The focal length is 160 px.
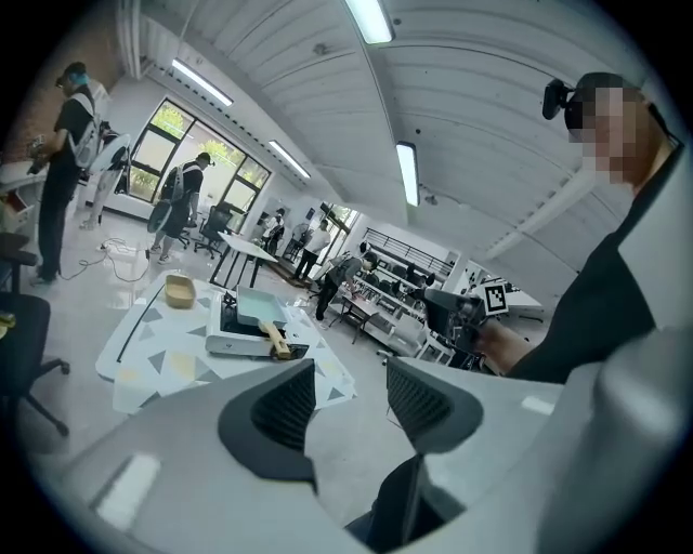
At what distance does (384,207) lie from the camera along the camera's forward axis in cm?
372.1

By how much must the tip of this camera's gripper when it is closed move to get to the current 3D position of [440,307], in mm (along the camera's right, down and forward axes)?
(191, 9, 218)

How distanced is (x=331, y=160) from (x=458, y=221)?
271.7 centimetres

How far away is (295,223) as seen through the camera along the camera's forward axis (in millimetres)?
4816

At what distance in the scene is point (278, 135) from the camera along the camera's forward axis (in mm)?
2613

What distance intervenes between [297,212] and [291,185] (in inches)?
33.53

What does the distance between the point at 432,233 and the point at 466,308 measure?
144.52 inches

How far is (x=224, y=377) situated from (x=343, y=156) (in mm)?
3351

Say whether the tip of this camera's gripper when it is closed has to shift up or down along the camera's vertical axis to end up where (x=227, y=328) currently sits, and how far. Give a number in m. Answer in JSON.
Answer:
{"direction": "down", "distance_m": 0.084}

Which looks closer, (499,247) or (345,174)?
(499,247)

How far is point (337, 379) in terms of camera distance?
22.61 inches

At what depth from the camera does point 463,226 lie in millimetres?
2627

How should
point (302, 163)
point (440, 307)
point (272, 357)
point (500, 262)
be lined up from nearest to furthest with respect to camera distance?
1. point (440, 307)
2. point (272, 357)
3. point (500, 262)
4. point (302, 163)

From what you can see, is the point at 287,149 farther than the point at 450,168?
Yes

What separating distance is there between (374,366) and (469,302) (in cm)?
242.3

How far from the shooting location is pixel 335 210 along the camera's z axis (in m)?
4.542

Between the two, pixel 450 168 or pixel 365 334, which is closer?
pixel 450 168

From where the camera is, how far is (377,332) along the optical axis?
10.775ft

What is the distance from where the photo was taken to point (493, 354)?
0.264 m

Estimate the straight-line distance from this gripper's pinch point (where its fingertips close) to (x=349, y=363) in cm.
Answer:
230.5

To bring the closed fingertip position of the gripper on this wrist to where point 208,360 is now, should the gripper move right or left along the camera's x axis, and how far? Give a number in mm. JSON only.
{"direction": "left", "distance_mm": 386}

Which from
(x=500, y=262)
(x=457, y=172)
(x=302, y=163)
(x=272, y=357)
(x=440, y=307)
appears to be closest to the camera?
(x=440, y=307)

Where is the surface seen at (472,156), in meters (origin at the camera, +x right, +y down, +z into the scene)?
(1.338, -1.340, 1.269)

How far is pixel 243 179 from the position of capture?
3.581m

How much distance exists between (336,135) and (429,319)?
2.944 m

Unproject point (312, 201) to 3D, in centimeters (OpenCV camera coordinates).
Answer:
(-118.5, -251.9, 492.9)

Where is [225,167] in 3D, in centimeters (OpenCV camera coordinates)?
(-304.8, -278.9, 300.4)
